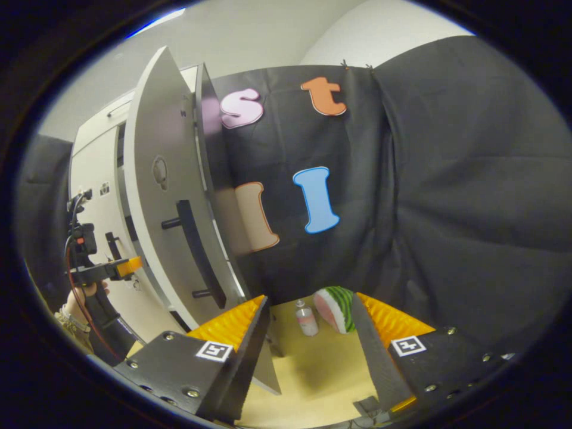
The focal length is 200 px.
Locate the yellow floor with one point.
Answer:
[317, 375]

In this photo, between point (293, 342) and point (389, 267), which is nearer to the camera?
point (293, 342)

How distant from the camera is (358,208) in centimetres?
61.4

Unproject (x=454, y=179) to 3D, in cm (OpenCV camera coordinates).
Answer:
(43.0, -11.0, 33.4)

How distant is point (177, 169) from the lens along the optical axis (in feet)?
0.78

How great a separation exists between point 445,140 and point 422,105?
0.16 meters

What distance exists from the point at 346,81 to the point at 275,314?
41.94 inches

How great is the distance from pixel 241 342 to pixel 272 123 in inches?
26.31

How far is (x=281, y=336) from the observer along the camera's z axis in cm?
51.5

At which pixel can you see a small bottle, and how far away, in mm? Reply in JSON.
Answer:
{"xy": [305, 319], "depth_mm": 473}

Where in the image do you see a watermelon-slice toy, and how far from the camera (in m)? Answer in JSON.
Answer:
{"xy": [335, 307], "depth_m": 0.466}

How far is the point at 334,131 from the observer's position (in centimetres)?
58.0

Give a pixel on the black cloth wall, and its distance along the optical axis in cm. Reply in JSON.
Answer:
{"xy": [459, 208], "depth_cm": 33.0}

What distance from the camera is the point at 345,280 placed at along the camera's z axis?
69.6 centimetres

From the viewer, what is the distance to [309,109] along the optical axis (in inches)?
22.35

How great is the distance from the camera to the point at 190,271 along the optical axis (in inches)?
8.06

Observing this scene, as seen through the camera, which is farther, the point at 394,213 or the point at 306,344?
the point at 394,213

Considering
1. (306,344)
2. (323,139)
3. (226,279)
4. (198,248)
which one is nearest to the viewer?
(198,248)

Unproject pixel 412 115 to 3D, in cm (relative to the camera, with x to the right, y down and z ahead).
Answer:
(38.9, -36.9, 42.6)

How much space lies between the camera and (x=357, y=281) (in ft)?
2.27

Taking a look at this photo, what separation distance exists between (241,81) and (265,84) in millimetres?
107
